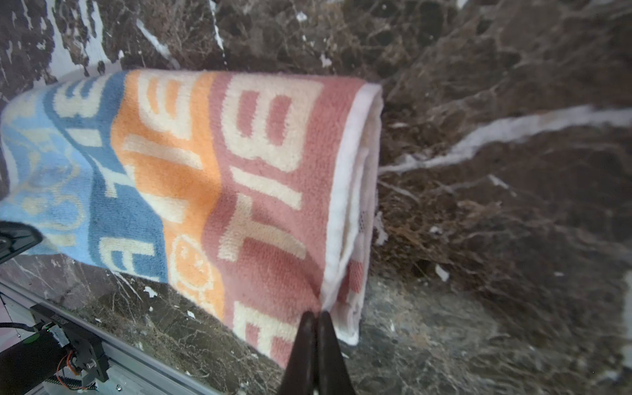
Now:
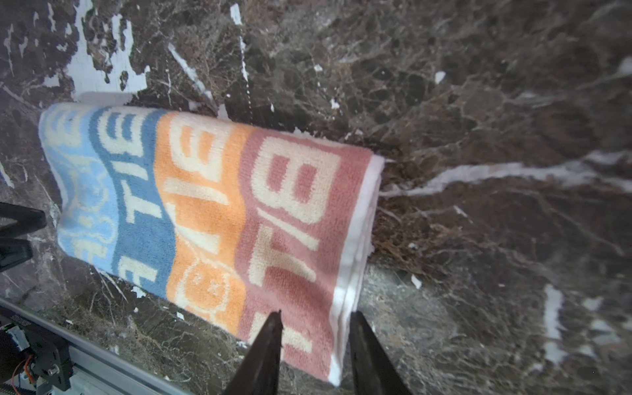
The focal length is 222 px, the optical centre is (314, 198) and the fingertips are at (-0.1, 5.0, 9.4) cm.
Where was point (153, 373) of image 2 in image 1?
[175, 368]
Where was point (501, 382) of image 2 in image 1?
[558, 391]
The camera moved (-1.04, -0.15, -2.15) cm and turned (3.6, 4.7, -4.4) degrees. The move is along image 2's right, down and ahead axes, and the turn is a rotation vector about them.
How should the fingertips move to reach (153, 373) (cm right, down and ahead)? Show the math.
Match in image 1: (175, 368)
Lens distortion: small
With the camera's turn undone = (175, 368) rotated by (-3.6, -4.7, 4.4) degrees = (125, 390)
Shift in x = 125 − 153 = -28 px
Pixels from centre = 125 − 314 = -189 px
Depth = (focal length × move right − pixels from centre × move ahead) ÷ shift = (222 × (-1.04) − (-189) × (-2.15)) ÷ (-28) = (-230.88 − 406.35) ÷ (-28) = -637.23 ÷ (-28) = 22.8 cm
Right of the camera ≈ -16.6 cm
Down from the camera ≈ 16.9 cm
From the fingertips = (right, down, depth) − fingertips = (-16.6, 16.9, 22.8) − (-0.1, 5.0, 9.4) = (-16.5, 11.9, 13.4) cm
Between the fingers? no
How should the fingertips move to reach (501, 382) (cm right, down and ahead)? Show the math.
Match in image 1: (558, 391)
Lens distortion: small
With the camera's turn undone = (558, 391) rotated by (-3.6, -4.7, 4.4) degrees = (518, 417)
Shift in y = 417 − 382 = 35 px
Pixels from centre = 417 − 198 = 219 px
Depth = (focal length × move down − pixels from centre × move ahead) ÷ shift = (222 × (-0.15) − 219 × (-2.15)) ÷ 35 = (-33.3 − (-470.85)) ÷ 35 = 437.55 ÷ 35 = 12.5 cm
Right of the camera ≈ 10.6 cm
Down from the camera ≈ 9.8 cm
From the fingertips = (right, down, depth) − fingertips = (10.6, 9.8, 12.5) − (-0.1, 5.0, 9.4) = (10.7, 4.8, 3.1) cm
Between the fingers? no
